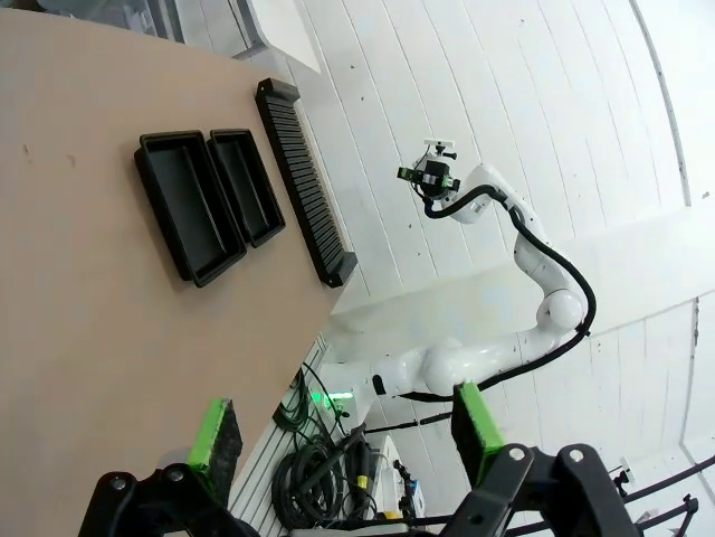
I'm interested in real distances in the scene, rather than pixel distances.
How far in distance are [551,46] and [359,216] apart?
135.1cm

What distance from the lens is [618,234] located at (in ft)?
6.038

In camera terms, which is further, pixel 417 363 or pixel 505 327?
pixel 505 327

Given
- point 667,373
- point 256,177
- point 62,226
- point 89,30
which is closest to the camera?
point 62,226

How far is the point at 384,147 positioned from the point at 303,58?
78.8 cm

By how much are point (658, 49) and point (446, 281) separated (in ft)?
5.939

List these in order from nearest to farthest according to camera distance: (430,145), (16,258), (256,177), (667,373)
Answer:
(16,258), (256,177), (430,145), (667,373)

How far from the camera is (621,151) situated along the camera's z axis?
1.739 metres

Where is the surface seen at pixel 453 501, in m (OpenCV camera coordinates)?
(0.734, 1.745, 2.708)

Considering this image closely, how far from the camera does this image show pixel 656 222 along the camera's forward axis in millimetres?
1776

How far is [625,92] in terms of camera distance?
5.369 ft

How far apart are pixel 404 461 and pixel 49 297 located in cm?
274.0

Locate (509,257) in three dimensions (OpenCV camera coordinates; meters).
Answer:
(0.800, -0.085, 2.018)

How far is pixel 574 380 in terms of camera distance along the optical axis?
2215mm

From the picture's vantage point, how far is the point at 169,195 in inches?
17.92

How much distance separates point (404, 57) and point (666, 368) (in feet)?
8.186

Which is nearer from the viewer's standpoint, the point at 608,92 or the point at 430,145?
the point at 430,145

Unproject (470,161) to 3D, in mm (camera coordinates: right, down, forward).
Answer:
(562, -557, 1899)

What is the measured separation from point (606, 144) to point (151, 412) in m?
2.196

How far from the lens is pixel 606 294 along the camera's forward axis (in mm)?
1937

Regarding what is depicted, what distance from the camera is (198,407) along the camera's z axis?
41.6 centimetres

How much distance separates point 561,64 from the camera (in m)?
1.656

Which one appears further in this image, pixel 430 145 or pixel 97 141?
pixel 430 145
